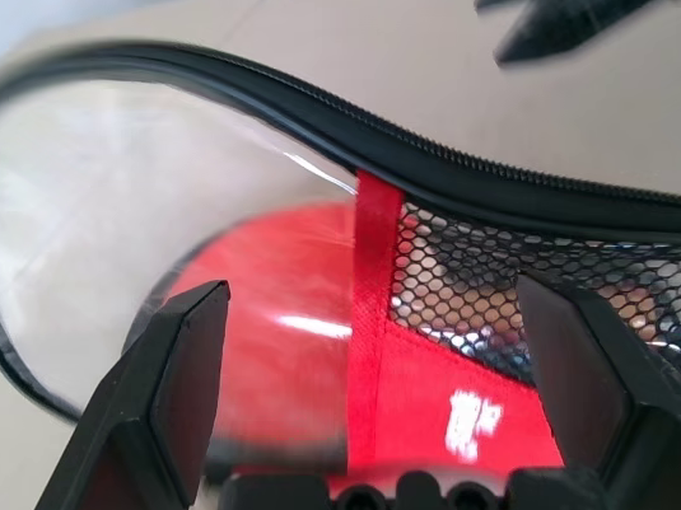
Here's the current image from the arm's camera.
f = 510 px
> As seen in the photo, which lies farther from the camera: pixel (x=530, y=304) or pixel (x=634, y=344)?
pixel (x=530, y=304)
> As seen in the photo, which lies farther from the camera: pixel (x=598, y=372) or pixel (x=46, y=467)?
pixel (x=46, y=467)
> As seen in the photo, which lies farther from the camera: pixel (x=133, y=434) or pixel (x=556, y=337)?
pixel (x=556, y=337)
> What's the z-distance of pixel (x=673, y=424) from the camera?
7.2 centimeters
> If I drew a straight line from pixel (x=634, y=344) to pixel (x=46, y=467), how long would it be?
29.3 centimeters
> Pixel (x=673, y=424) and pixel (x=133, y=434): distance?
8.0 centimeters
